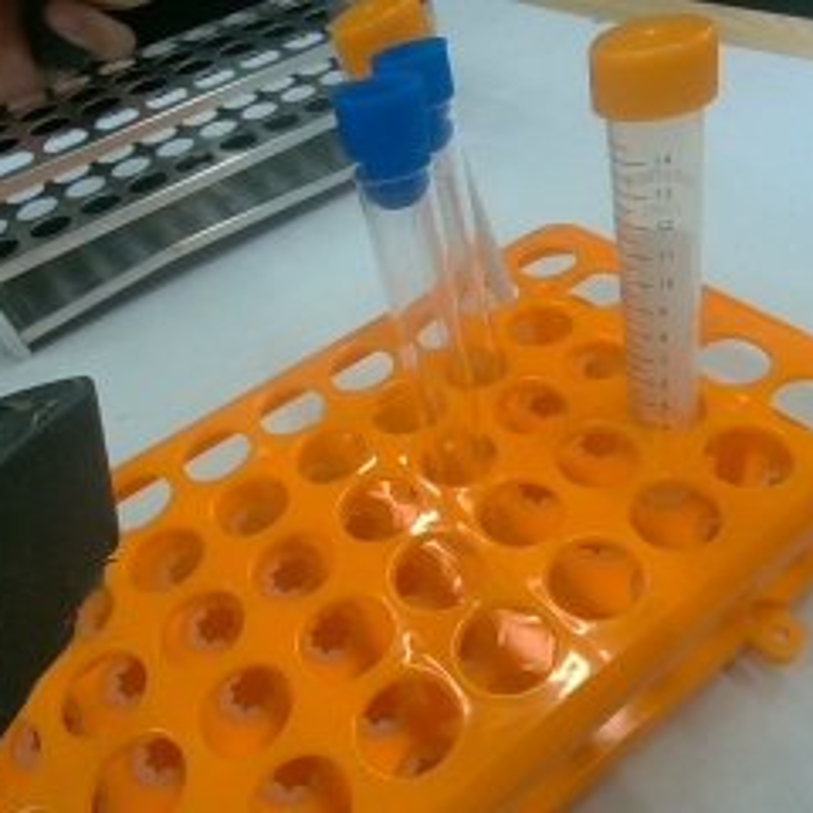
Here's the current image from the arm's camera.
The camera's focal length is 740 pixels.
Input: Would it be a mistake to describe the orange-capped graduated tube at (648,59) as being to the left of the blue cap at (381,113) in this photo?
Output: Yes.
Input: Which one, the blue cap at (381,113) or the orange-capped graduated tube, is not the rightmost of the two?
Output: The blue cap.
